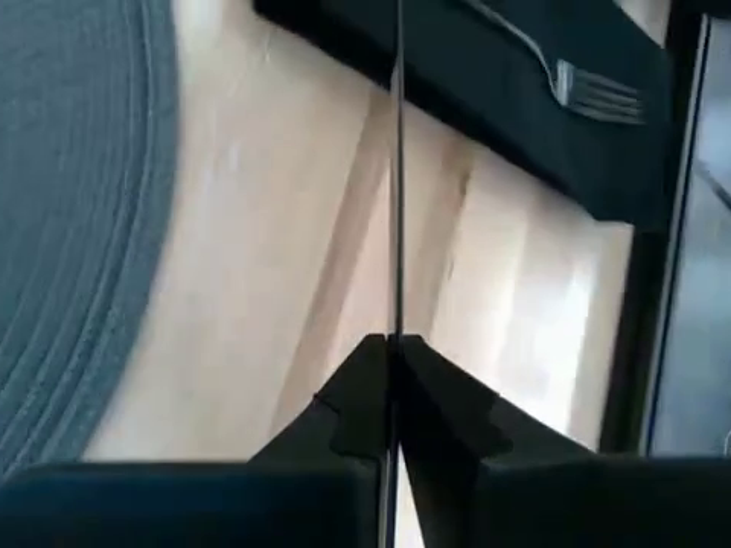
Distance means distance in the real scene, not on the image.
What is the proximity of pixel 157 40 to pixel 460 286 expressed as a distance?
5.33 inches

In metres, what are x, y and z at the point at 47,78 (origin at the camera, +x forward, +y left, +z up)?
(0.116, 0.078, 0.048)

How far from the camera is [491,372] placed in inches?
8.21

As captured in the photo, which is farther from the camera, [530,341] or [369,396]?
[530,341]

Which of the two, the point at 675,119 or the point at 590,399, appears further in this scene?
the point at 675,119

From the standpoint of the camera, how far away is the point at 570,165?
241mm

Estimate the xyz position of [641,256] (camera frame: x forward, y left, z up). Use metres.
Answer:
(0.289, -0.157, 0.010)

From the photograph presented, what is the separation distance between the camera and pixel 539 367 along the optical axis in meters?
0.228

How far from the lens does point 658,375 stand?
27.1 cm

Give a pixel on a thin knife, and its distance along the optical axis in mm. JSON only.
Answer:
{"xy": [393, 183], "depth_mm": 181}

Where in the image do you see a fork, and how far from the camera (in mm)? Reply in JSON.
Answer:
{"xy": [585, 89], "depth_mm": 252}

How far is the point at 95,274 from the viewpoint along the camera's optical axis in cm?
12.1

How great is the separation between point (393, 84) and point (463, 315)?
0.305 ft

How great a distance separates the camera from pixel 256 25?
0.493 ft

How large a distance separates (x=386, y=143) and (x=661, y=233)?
200mm

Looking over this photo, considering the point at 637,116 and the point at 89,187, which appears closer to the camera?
the point at 89,187

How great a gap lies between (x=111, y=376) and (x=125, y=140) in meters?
0.061

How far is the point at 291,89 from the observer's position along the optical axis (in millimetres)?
157

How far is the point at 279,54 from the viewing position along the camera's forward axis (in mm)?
155
